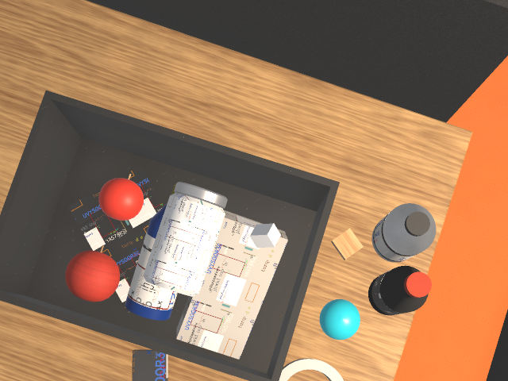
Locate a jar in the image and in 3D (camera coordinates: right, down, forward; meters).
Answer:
[186, 239], at (-0.084, 0.060, 1.136)

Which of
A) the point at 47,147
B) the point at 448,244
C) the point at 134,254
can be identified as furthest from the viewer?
the point at 448,244

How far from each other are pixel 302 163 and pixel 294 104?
89 mm

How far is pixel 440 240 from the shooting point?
214.7 cm

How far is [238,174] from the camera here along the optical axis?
1.238 meters

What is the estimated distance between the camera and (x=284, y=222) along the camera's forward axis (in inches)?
52.51

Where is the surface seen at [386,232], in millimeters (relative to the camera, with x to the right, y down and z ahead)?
(173, 55, 1208)

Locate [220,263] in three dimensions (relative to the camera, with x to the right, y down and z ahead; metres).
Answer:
(-0.045, 0.097, 1.230)

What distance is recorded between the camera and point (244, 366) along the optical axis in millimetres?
1299

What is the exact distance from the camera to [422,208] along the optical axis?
1.210 meters

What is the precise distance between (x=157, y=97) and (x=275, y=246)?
1.004ft

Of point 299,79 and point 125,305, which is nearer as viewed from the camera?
point 125,305

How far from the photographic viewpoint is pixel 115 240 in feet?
4.260

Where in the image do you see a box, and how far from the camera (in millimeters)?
(230, 289), 1240 millimeters

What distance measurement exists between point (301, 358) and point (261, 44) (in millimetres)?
638

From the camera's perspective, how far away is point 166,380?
127.0 cm

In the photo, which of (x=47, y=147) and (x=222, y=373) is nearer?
(x=47, y=147)

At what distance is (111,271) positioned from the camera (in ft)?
4.054

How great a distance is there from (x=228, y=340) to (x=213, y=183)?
0.762ft
